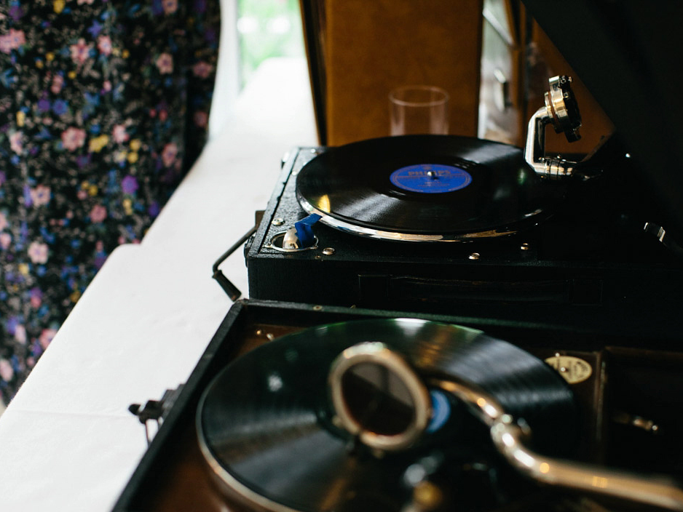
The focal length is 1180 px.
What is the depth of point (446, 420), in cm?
80.5
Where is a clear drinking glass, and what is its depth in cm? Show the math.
Location: (419, 110)
Endpoints: (390, 110), (447, 110)
Size in the image = 447 - 390 = 57 px
Real size: about 6.9 cm
Depth = focal length * real size / size in the image = 1180 * 6.9 / 57 = 142.8 cm
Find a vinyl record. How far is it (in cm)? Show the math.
Location: (354, 481)
Endpoints: (199, 437), (574, 416)
Size in the image = sqrt((574 - 199)^2 + (437 - 416)^2) = 376 px
Real size: about 25.4 cm
Depth = focal length * real size / size in the image = 1180 * 25.4 / 376 = 79.7 cm
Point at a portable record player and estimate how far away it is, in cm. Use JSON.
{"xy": [476, 237], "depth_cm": 102.7}
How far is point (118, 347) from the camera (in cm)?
114.5
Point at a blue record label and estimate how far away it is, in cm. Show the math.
Location: (430, 178)
Endpoints: (390, 178), (471, 179)
Size in the image = sqrt((471 - 390)^2 + (179 - 178)^2) = 81 px
Real size: about 7.8 cm
Depth = focal length * real size / size in the image = 1180 * 7.8 / 81 = 113.6 cm
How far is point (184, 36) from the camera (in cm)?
176.4
